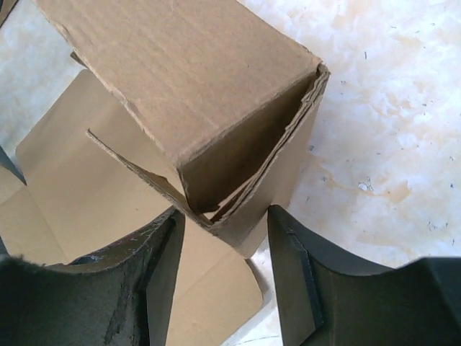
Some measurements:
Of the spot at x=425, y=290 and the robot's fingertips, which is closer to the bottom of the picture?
The spot at x=425, y=290 is closer to the bottom edge than the robot's fingertips.

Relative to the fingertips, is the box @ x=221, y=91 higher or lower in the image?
In the image, the box @ x=221, y=91 appears higher than the fingertips.

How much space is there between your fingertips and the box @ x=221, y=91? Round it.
8cm in a straight line.

